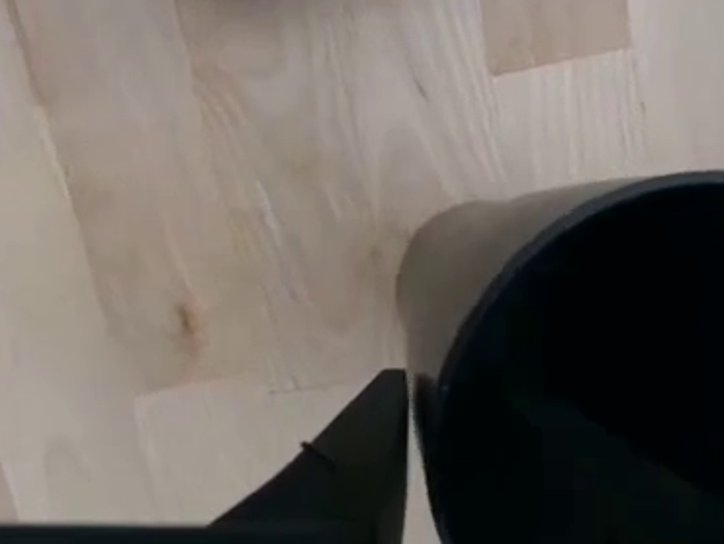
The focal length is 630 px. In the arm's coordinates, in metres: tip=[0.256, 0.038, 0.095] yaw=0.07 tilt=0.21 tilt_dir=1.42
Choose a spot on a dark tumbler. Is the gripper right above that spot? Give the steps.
Dark tumbler: pixel (676, 366)
Where the gripper would land: (398, 292)
Offset right in the image: about 0.049 m
Offset up in the image: about 0.000 m
Image right, in the arm's axes = (cos(yaw), sin(yaw)) = (cos(0.07), sin(0.07)) = (0.998, 0.070)
Image up, in the arm's axes = (-sin(yaw), cos(yaw)) = (-0.070, 0.998)
Move = offset right * image right + offset up * image up = 0.049 * (0.998, 0.070) + 0.000 * (-0.070, 0.998) = (0.049, 0.003) m
Target = tip + move = (0.256, 0.038) + (0.049, 0.003) = (0.305, 0.041) m
Length of the move = sqrt(0.049^2 + 0.003^2) = 0.049 m
Lined up (within 0.02 m)? 0.049 >= 0.02, so no
